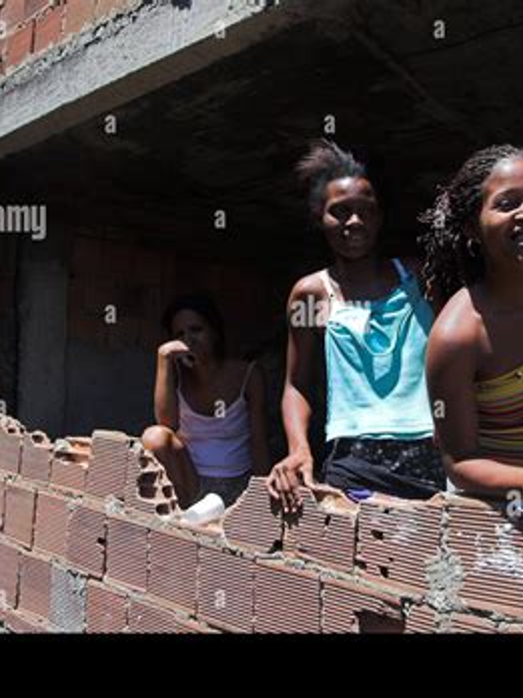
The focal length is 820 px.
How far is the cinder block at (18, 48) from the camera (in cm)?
448.4
